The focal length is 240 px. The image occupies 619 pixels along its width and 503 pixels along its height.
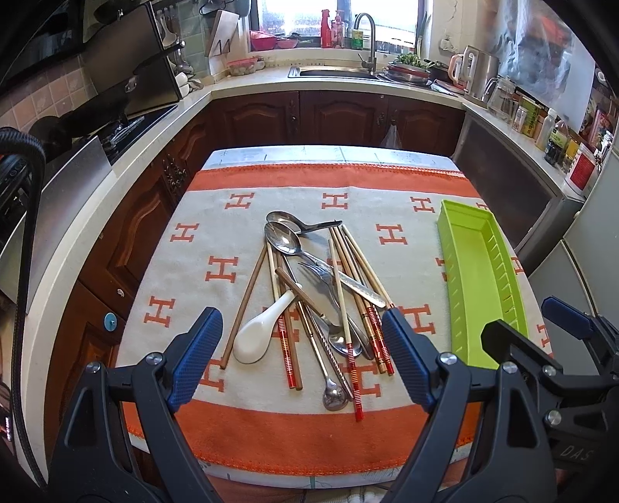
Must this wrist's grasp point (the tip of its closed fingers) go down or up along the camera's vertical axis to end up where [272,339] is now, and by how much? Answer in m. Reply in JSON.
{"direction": "down", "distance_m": 0.080}

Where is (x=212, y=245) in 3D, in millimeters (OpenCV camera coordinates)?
(-145, 5, 359)

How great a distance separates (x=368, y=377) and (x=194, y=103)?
34.10 inches

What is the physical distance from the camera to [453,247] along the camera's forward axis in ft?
0.983

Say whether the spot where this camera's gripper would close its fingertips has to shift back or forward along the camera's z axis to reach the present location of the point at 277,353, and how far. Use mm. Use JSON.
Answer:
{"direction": "forward", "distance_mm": 122}

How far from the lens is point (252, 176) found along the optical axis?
48.2 centimetres

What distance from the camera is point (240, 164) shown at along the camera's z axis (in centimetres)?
52.6

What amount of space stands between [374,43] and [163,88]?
3.547 ft

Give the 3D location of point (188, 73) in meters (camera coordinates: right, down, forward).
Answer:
(-0.525, -0.776, 0.793)

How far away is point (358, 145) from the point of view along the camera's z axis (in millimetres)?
961

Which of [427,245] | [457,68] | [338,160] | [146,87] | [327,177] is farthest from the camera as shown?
[457,68]

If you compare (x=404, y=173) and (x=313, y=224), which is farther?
(x=404, y=173)

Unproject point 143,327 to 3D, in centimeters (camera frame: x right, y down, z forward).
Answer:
(-22.5, 12.0, 26.3)

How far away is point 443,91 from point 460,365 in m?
1.266

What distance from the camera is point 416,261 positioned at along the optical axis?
0.333 m

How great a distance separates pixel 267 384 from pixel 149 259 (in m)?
0.441

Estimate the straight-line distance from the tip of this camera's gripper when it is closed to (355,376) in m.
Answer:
0.154

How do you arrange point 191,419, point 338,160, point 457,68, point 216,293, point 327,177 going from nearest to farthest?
point 191,419 → point 216,293 → point 327,177 → point 338,160 → point 457,68

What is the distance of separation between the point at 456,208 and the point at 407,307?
213 millimetres

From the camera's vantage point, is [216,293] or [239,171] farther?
[239,171]

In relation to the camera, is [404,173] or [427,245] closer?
[427,245]

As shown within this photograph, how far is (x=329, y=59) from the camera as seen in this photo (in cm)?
107.9

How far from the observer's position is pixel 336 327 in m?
0.266

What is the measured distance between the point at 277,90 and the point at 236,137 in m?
0.270

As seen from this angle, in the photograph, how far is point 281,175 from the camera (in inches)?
18.82

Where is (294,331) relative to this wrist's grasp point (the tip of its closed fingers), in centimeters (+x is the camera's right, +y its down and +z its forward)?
(-1.0, 7.2, 14.1)

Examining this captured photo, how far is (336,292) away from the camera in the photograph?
303 millimetres
